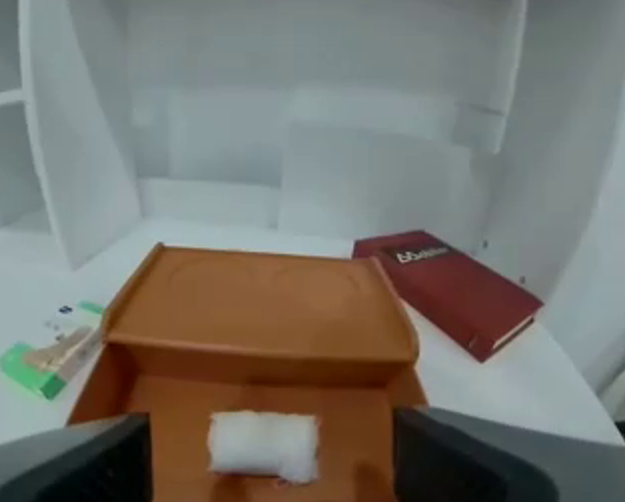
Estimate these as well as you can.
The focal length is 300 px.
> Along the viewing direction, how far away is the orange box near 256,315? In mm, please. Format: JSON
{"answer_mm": 239}
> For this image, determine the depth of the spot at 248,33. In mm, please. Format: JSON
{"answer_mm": 464}
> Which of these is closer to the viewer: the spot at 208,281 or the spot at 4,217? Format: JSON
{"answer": "spot at 208,281"}
